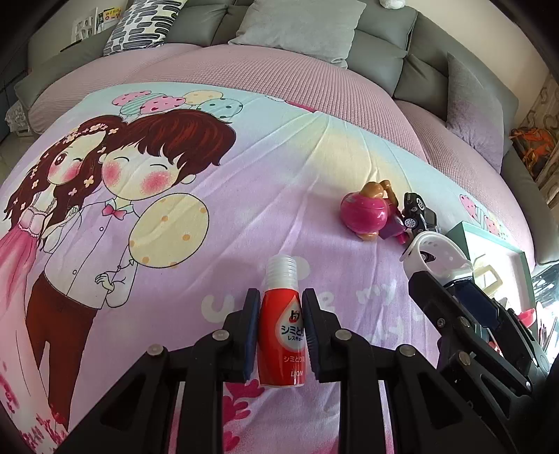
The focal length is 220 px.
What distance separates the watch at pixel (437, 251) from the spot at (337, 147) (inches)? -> 6.4 inches
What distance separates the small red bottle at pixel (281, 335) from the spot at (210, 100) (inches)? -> 11.4 inches
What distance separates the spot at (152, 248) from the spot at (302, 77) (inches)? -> 17.5 inches
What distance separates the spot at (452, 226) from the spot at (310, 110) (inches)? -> 10.3 inches
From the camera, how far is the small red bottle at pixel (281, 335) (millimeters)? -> 94 millimeters
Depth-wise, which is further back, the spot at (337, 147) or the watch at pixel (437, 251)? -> The spot at (337, 147)
